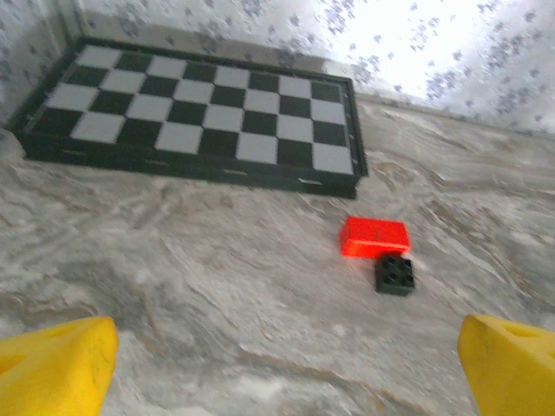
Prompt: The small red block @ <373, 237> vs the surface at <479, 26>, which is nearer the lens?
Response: The small red block @ <373, 237>

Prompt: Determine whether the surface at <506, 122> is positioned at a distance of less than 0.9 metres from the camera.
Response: Yes

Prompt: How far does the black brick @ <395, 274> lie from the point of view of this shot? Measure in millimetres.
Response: 313 millimetres

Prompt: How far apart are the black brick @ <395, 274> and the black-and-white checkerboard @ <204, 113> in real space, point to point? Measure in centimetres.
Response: 25.8 centimetres

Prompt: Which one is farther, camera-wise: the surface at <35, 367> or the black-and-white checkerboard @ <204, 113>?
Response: The black-and-white checkerboard @ <204, 113>

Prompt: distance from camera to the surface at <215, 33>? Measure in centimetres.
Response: 48.1 centimetres

